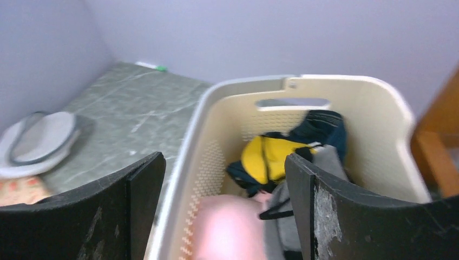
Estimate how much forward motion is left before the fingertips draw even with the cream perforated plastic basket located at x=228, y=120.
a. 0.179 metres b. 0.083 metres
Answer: a.
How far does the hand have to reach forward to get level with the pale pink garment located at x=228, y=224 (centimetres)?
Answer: 1.2 centimetres
